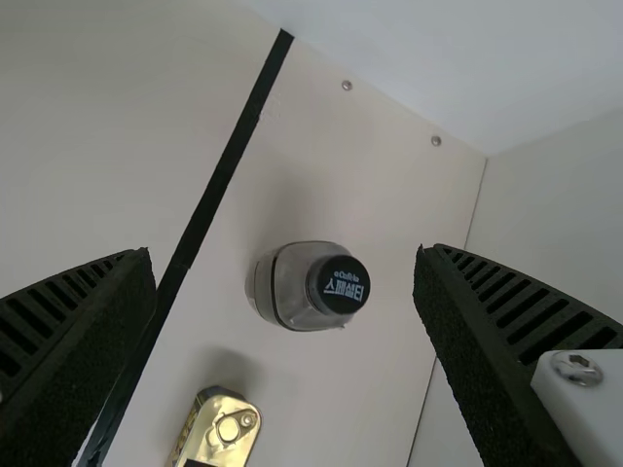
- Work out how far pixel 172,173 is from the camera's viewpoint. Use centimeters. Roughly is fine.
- ~37 cm
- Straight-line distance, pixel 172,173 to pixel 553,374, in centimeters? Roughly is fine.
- ~37 cm
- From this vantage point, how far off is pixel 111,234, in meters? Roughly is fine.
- ~0.34 m
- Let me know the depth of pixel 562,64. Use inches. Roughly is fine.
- ~14 in
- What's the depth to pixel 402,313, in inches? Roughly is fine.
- ~18 in
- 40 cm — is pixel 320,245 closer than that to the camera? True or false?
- True
